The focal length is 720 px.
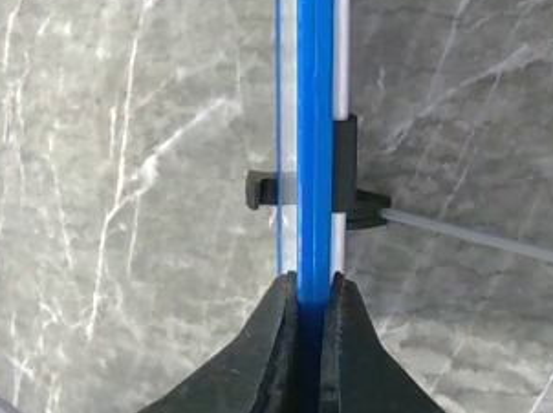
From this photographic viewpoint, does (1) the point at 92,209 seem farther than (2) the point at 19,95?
No

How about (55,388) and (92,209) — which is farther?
(55,388)

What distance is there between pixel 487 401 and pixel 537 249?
77mm

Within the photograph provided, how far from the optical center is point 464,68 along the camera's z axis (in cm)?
27.9

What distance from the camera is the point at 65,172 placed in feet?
1.67

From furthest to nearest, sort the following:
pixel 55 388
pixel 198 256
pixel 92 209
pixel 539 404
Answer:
pixel 55 388 > pixel 92 209 > pixel 198 256 > pixel 539 404

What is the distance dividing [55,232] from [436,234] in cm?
32.3

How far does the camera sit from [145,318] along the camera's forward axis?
478mm

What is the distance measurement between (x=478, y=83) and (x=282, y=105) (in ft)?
0.35

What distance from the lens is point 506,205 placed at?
280mm

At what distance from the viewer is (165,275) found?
17.80 inches

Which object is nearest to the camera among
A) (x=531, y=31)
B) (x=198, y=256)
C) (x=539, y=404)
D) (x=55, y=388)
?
(x=531, y=31)

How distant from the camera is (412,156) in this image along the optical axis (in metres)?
0.30

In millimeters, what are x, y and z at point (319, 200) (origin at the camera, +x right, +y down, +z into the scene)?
(7, -1, 120)

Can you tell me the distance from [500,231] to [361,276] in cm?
8.0

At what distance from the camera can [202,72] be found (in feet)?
1.27

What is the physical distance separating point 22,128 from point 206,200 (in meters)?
0.20

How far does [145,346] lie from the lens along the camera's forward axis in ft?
1.60

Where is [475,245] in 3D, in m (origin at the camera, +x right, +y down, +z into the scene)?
(0.083, 0.016, 0.294)

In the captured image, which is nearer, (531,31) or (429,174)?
(531,31)

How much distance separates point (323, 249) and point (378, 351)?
0.03 meters

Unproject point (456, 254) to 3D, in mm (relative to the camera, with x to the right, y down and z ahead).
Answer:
(77, 21, 302)

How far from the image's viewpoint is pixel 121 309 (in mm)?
498
